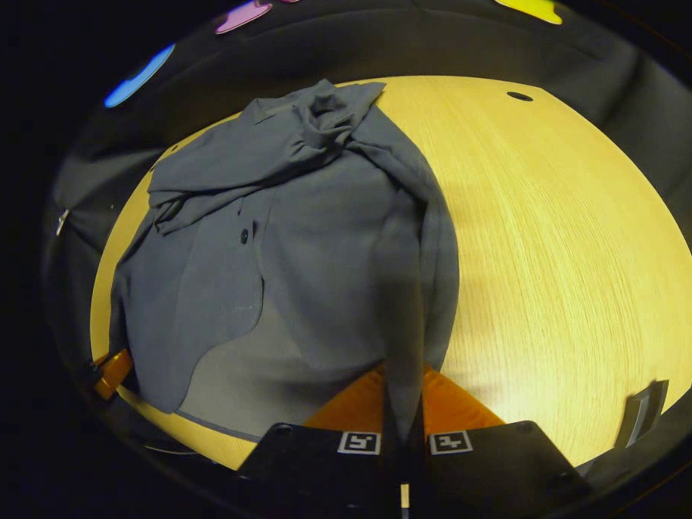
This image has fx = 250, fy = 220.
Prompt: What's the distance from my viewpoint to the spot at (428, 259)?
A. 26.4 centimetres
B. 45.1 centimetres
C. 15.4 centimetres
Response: C.

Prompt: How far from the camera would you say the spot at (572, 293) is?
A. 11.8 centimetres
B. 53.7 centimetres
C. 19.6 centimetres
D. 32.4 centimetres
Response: A.

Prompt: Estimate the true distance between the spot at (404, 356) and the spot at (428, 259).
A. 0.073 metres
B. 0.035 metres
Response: A.

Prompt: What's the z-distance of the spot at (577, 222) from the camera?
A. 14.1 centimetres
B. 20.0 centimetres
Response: A.

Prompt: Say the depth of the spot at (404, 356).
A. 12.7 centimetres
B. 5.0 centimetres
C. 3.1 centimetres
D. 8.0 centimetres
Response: A.

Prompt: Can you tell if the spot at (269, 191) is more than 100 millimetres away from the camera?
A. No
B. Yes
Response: B.

